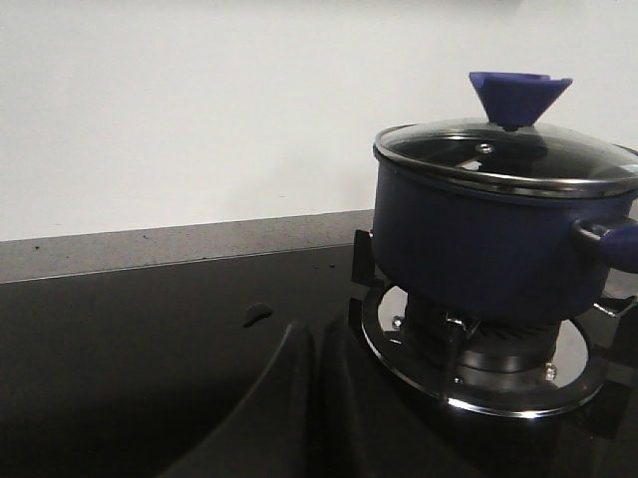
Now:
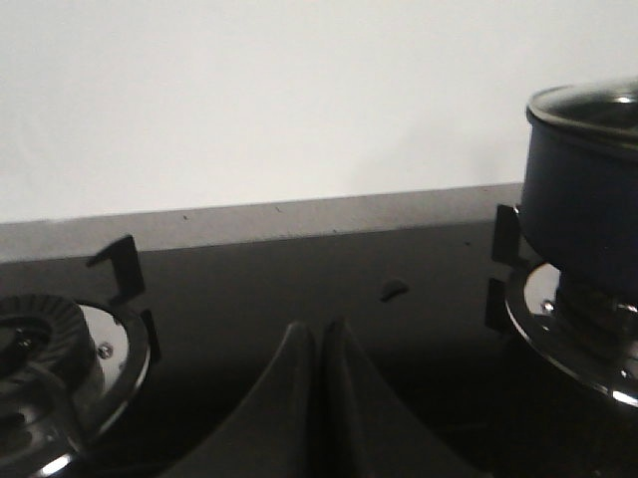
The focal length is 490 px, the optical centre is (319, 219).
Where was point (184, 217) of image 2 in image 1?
[37, 248]
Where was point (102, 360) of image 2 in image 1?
out of view
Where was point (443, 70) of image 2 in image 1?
[309, 102]
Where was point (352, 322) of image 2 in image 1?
[213, 350]
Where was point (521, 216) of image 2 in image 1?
[373, 240]
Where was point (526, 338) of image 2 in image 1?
[377, 354]
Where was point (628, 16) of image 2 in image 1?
[468, 62]
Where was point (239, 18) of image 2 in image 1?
[99, 39]
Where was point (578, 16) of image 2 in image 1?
[426, 60]
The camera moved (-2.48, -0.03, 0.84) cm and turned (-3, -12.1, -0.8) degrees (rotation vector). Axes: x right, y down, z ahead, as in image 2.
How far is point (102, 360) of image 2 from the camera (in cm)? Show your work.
Match in image 1: out of view, so can't triangulate
Estimated depth ≈ 32.5 cm
